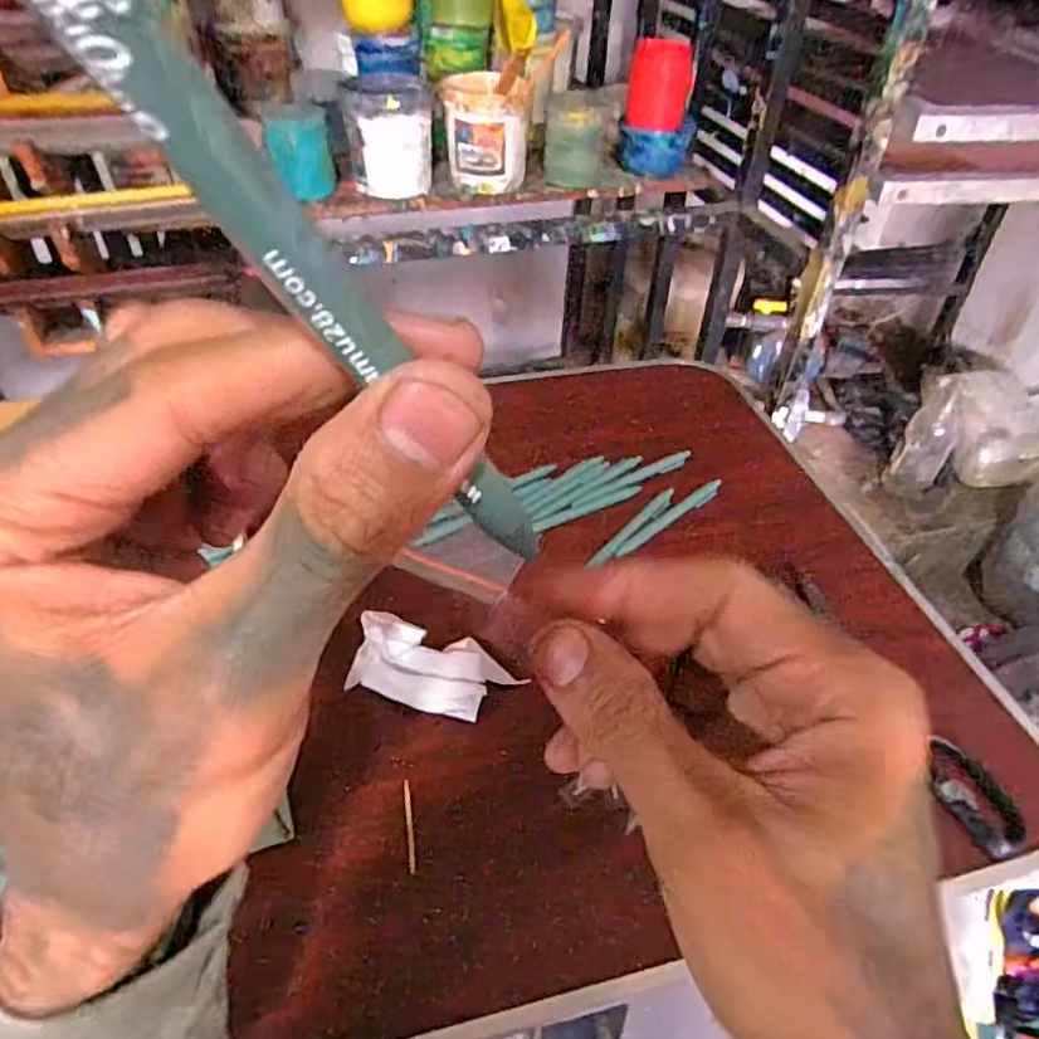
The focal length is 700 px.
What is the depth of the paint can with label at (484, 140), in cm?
96.6
